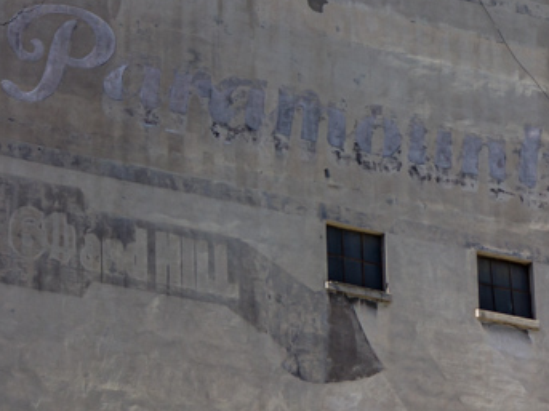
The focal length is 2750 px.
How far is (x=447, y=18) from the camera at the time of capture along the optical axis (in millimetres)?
55575

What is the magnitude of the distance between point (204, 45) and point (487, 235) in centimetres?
685

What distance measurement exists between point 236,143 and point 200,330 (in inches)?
157

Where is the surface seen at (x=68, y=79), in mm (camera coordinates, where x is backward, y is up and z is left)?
(-50609, 2324, 3795)

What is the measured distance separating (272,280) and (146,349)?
3.15 m

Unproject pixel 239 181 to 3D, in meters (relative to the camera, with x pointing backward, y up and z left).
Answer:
(-51.78, 0.45, 0.66)

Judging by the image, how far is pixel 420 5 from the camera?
5529cm

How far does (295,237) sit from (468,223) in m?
4.00

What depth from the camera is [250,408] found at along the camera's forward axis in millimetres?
50170

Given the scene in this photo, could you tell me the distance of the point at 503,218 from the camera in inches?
2148

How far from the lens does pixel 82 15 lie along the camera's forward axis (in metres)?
51.3

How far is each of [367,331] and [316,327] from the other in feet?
3.67

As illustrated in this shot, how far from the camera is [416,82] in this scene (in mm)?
54564

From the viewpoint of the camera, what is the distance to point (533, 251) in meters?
54.6

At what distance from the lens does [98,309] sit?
49.2 meters

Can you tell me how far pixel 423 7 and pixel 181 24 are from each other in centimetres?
565

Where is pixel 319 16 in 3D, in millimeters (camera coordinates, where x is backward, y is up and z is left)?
(-54024, 3703, -878)

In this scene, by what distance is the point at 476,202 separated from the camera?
5437 centimetres
